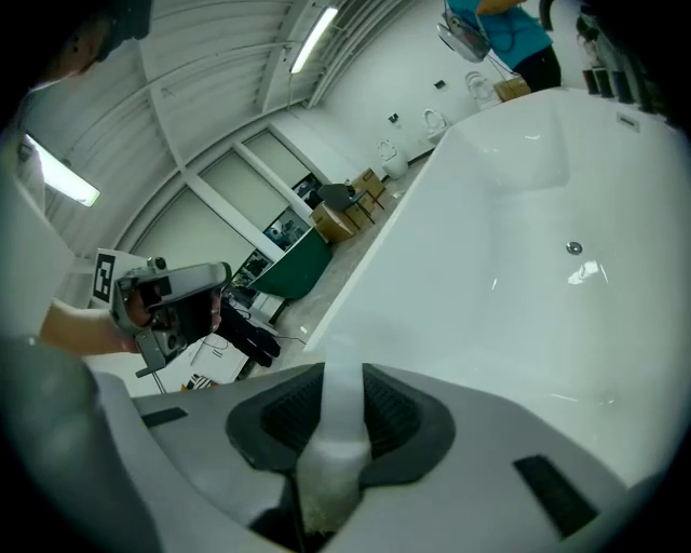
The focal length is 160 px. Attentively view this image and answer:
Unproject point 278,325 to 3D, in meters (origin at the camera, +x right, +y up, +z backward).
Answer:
(-0.969, -0.611, -2.171)

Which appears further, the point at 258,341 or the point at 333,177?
the point at 333,177

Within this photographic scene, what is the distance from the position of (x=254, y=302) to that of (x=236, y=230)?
1075mm

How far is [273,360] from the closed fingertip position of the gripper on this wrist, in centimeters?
200.7

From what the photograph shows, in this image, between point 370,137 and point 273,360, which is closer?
point 273,360

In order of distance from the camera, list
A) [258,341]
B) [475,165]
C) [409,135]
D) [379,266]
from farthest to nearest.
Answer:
[409,135] → [258,341] → [475,165] → [379,266]

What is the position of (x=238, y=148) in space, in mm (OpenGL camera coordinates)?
(-1688, 2088, -1835)

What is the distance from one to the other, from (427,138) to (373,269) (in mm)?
3602

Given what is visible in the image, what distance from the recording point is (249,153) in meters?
1.933

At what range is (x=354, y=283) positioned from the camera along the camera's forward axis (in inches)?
11.44

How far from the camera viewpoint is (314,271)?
2.152 metres

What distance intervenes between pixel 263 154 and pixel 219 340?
2940 millimetres

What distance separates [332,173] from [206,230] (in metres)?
2.304

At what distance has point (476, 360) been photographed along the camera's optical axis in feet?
1.261

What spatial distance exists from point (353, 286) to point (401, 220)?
0.192 meters

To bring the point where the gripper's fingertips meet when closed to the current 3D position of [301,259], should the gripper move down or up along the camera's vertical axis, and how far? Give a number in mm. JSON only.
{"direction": "up", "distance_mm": 337}

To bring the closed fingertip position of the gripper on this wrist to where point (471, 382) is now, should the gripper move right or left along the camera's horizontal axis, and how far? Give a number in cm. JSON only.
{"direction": "right", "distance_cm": 35.4}

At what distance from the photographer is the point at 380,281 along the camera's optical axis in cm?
31.3

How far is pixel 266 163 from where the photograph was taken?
2208mm

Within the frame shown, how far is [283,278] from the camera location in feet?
6.237

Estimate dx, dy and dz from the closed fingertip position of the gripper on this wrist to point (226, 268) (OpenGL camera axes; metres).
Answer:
(-0.122, 0.068, -0.046)

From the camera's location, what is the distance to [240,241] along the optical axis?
2.113m

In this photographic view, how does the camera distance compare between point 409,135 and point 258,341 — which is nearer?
point 258,341

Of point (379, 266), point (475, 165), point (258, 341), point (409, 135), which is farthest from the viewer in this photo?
point (409, 135)

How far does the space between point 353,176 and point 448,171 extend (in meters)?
3.002

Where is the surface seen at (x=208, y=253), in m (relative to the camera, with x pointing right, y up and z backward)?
(-1.948, 0.415, -1.893)

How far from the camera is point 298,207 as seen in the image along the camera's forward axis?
252.6 centimetres
